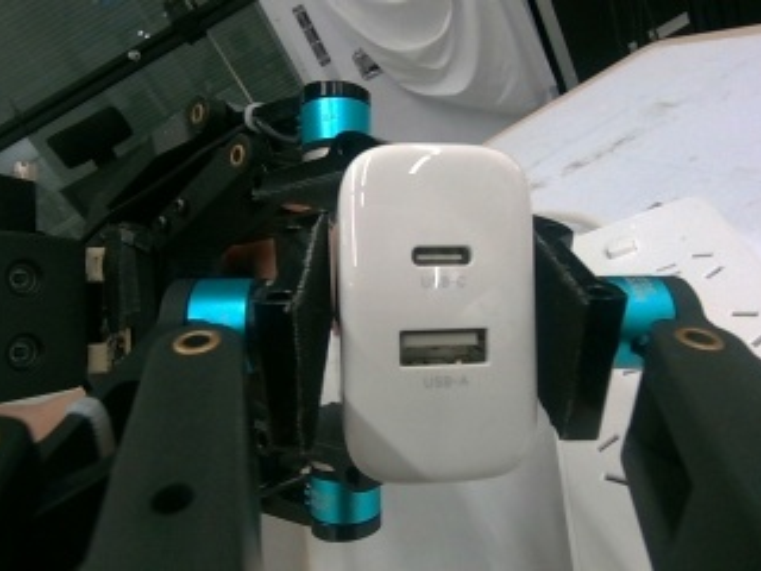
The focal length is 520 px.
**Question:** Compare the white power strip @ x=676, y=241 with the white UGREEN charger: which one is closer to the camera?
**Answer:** the white UGREEN charger

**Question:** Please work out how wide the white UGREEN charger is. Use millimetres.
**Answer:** roughly 33 mm

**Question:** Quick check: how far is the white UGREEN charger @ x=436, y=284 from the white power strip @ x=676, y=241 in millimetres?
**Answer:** roughly 187 mm

